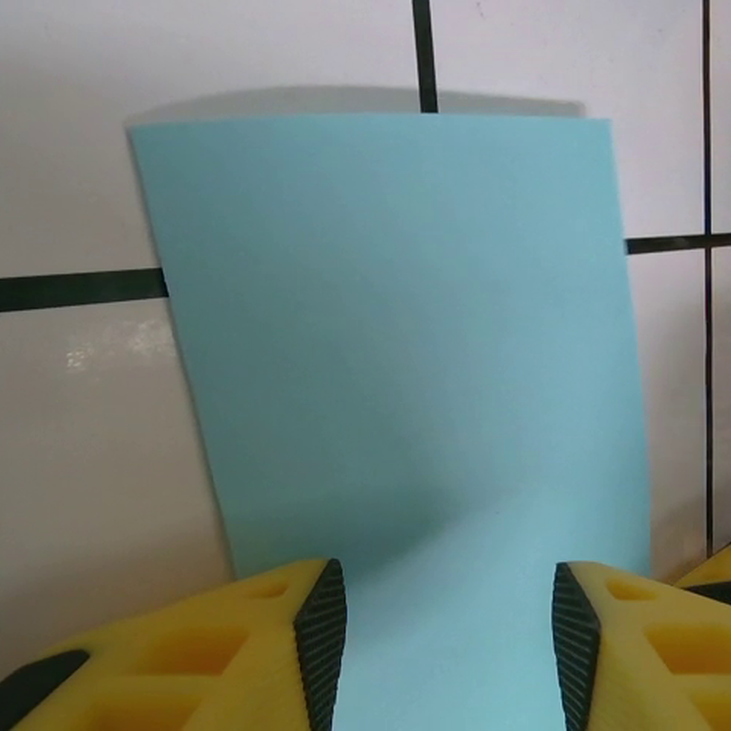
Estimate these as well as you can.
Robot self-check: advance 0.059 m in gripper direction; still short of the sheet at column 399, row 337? no
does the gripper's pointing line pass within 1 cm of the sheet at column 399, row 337 no
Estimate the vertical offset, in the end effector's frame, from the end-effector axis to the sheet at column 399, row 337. up 0.030 m
